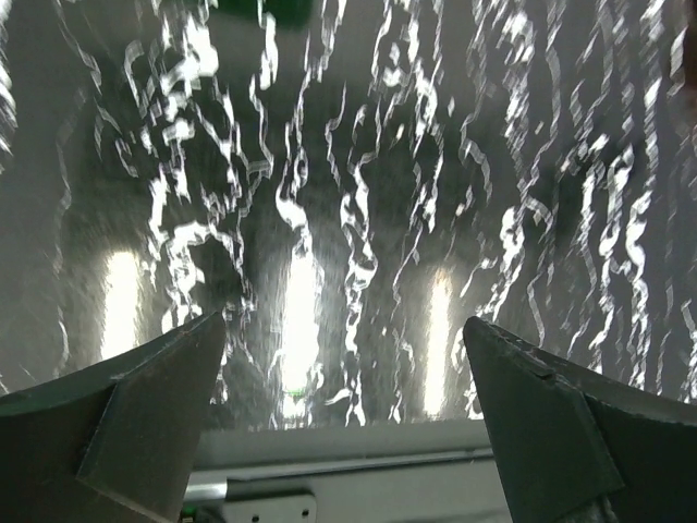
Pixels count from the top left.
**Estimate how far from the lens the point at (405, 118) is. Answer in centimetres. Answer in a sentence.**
From the viewpoint of this photo, the point at (405, 118) is 37.5 cm away.

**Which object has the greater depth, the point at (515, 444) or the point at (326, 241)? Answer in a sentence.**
Of the point at (515, 444) and the point at (326, 241), the one farther from the camera is the point at (326, 241).

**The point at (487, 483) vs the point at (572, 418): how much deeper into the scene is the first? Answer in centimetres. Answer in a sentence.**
The front-to-back separation from the point at (572, 418) back to the point at (487, 483) is 33.5 cm.

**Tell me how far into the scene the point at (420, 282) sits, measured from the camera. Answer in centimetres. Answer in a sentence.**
Relative to the camera, the point at (420, 282) sits at a depth of 38.3 cm.

